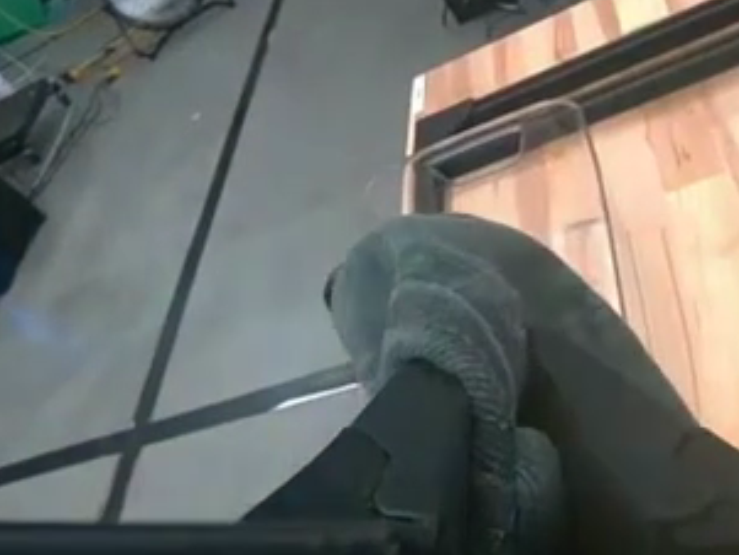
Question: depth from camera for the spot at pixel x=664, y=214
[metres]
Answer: Close to 0.542 m.

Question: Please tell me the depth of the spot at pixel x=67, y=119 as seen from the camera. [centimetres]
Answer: 408.5 cm or so.

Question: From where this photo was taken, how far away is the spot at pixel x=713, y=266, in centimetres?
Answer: Depth: 49.4 cm.

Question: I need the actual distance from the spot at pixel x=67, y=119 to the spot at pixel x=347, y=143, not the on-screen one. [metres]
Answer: Estimated: 2.118 m.

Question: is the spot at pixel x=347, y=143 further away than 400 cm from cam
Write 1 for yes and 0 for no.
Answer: 0

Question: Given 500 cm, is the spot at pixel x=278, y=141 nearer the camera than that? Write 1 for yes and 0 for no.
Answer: 1

